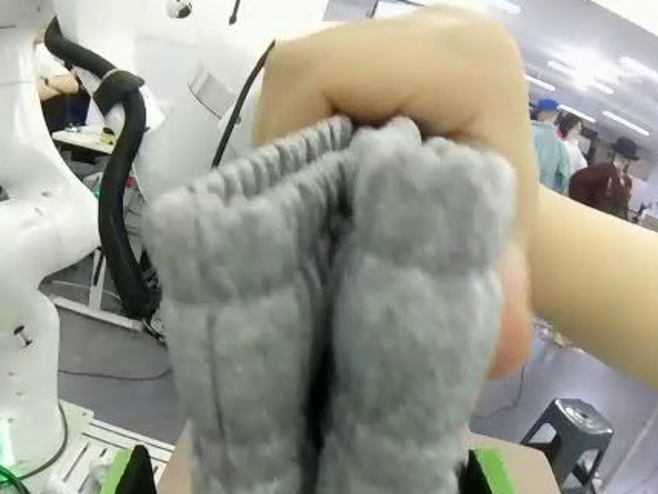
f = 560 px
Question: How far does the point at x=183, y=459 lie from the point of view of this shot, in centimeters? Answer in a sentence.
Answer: The camera is separated from the point at x=183, y=459 by 63 cm.

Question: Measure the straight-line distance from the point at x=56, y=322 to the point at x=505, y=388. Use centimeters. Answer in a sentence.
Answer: The Euclidean distance from the point at x=56, y=322 to the point at x=505, y=388 measures 286 cm.

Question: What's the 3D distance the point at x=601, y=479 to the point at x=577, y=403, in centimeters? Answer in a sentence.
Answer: As the crow flies, the point at x=601, y=479 to the point at x=577, y=403 is 65 cm.

